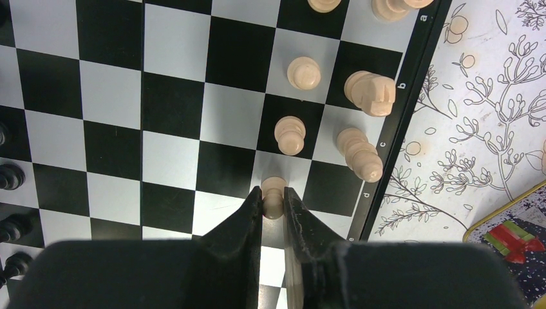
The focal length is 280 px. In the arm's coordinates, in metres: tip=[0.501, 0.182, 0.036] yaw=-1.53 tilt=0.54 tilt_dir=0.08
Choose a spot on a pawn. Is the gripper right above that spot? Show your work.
Pawn: at (273, 185)
Where the gripper would land: (274, 191)
Gap right in the image ≈ 0.000 m
Gap up in the image ≈ 0.002 m
Image right, in the arm's axes = (cos(yaw), sin(yaw)) = (cos(-1.53), sin(-1.53)) = (0.041, -0.999)
Image up, in the arm's axes = (-sin(yaw), cos(yaw)) = (0.999, 0.041)
Move = gap right × image right + gap up × image up = 0.000 × (0.041, -0.999) + 0.002 × (0.999, 0.041) = (0.002, 0.000) m
Target = tip + move = (0.501, 0.182) + (0.002, 0.000) = (0.503, 0.182) m
Length of the move = √(0.002² + 0.000²) = 0.002 m
Lined up (within 0.02 m)? 0.002 < 0.02, so yes
